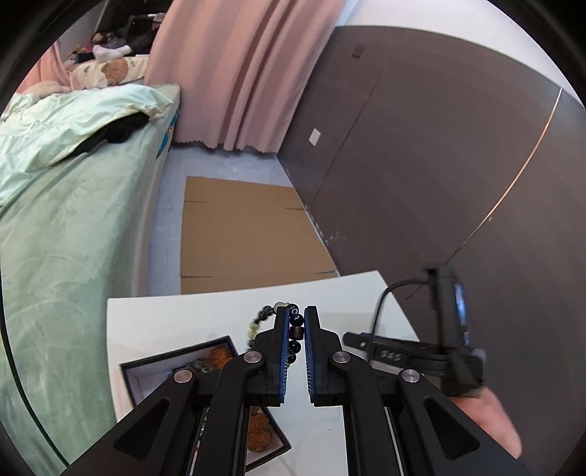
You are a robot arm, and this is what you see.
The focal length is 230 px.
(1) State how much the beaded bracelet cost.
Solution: The photo can't show what the bracelet cost, so I can't tell.
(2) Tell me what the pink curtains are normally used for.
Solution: Curtains are normally used to cover a window, blocking light and giving privacy.
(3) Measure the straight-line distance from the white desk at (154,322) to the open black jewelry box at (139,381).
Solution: They're about 74 millimeters apart.
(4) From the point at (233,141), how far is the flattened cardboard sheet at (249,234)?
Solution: Estimated: 795 millimeters.
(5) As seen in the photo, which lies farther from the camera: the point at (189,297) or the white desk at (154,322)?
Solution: That's the point at (189,297).
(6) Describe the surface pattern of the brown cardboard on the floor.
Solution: The cardboard is plain brown with straight crease lines running across it.
